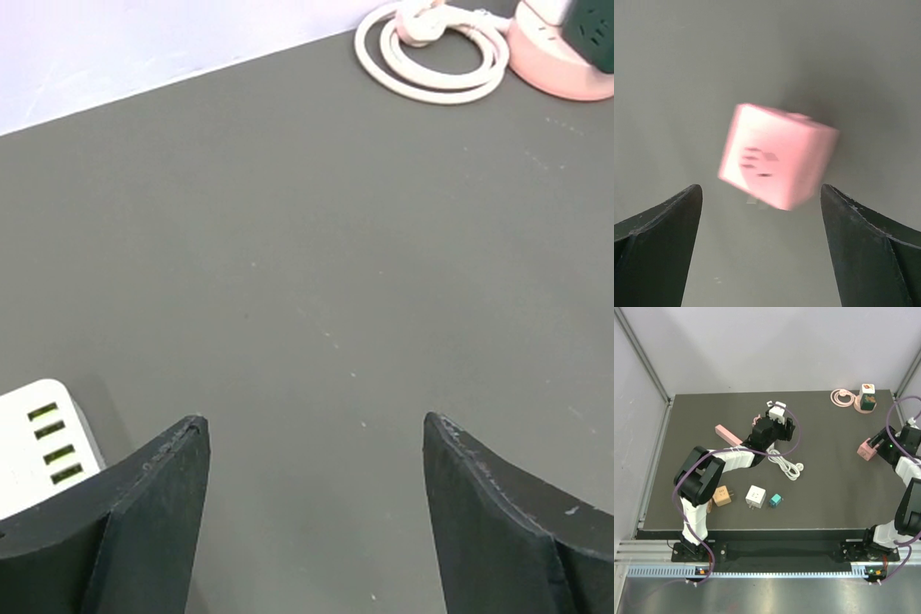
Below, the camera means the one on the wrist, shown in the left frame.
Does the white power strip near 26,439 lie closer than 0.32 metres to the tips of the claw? Yes
